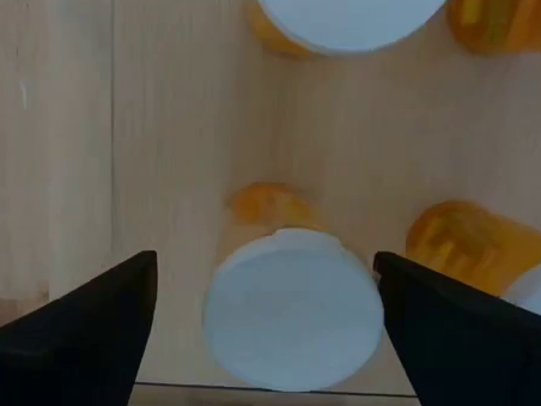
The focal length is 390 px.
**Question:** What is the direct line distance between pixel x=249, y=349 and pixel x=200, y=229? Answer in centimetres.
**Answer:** 8.0 centimetres

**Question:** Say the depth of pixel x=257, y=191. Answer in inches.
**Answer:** 6.3 inches

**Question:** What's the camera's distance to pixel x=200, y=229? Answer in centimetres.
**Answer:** 16.5 centimetres

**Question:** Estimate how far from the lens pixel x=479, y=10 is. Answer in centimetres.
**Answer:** 14.1 centimetres

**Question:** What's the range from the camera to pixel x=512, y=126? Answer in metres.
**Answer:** 0.173 metres

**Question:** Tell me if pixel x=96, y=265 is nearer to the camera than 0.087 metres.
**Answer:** Nope

